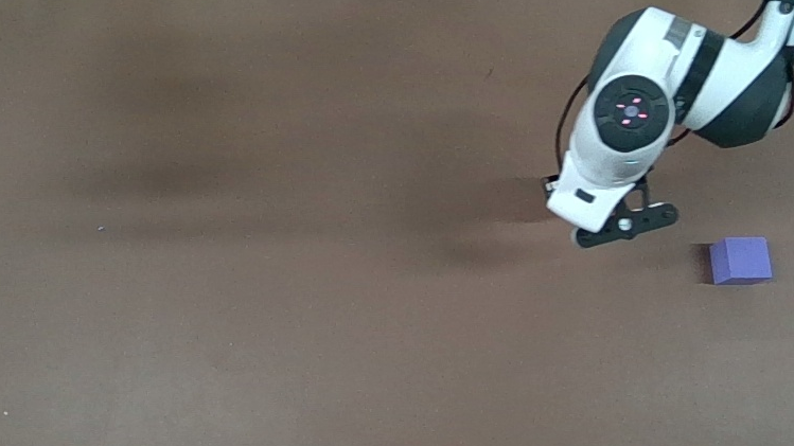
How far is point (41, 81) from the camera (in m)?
1.205
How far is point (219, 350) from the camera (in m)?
1.043
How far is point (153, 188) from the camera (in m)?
1.136
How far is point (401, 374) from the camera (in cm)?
102.3
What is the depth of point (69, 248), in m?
1.102
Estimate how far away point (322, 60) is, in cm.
120.9
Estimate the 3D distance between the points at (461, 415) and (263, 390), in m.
0.290
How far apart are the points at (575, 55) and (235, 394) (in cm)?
77.3
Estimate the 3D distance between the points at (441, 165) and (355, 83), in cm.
20.7
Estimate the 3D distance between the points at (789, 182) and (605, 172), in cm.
61.0
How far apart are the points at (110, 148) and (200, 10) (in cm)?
29.2
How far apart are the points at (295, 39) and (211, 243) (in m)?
0.381
